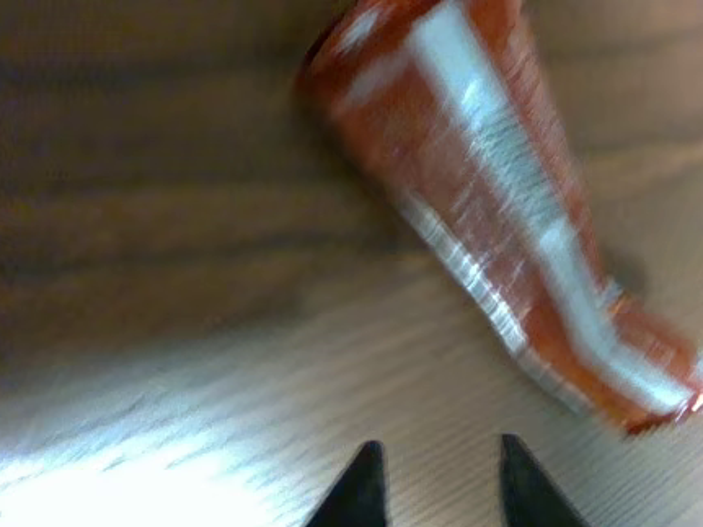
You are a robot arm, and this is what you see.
For the fingers to line up with the orange foil packet, the hand should shift 10 mm right.
The vertical component of the orange foil packet's offset from the gripper axis, in the wrist image, is 52 mm up.
